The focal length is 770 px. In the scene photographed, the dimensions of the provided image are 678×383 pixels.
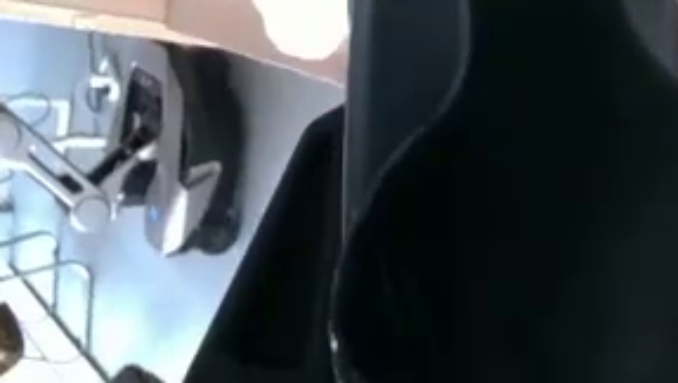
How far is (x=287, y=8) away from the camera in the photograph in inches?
25.09

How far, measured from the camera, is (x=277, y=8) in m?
0.647

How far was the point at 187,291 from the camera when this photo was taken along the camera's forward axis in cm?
256.3

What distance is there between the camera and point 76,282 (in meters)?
3.342

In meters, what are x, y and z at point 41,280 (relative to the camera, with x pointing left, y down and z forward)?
(1.296, 0.387, 3.524)

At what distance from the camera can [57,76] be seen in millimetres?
3264

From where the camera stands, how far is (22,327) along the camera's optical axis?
3453 mm

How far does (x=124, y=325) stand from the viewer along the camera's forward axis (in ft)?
9.749

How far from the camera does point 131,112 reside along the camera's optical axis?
93.94 inches

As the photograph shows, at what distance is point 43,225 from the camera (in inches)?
139.77
